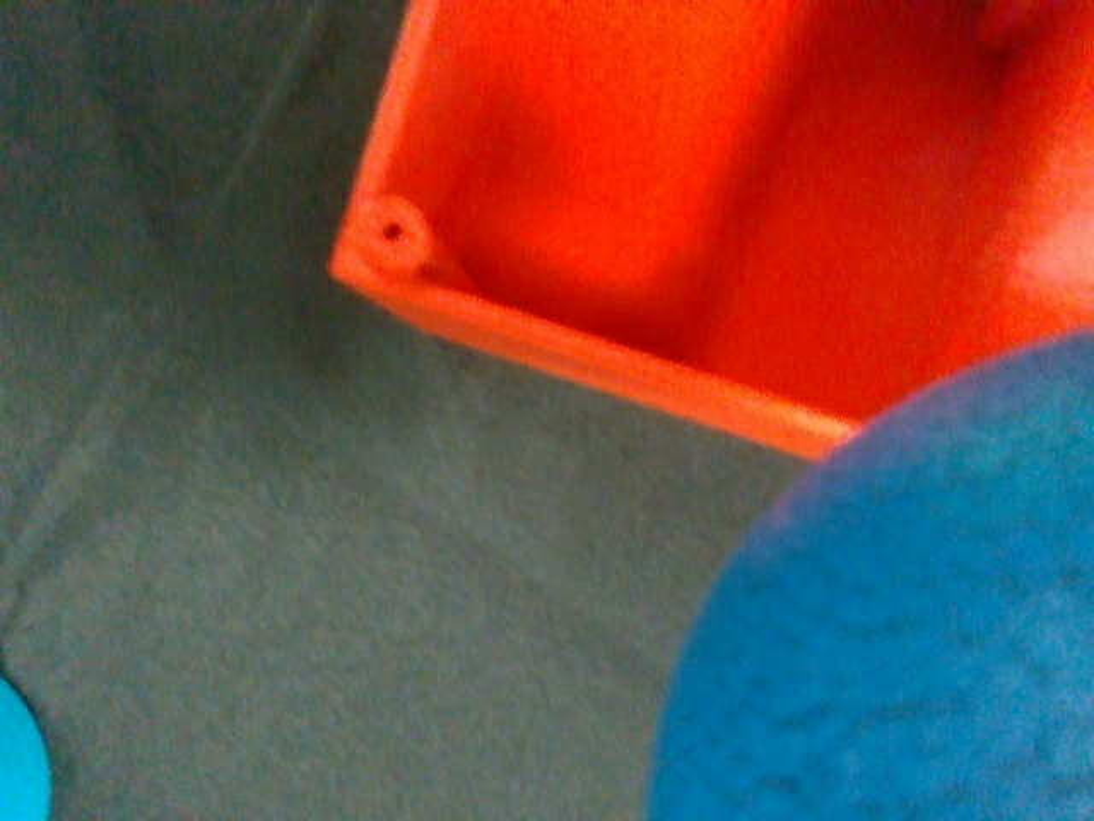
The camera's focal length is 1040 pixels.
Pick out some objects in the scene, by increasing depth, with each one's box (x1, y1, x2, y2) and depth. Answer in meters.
1. red plastic box: [332, 0, 1094, 457], 0.215 m
2. light blue round object: [0, 679, 51, 821], 0.219 m

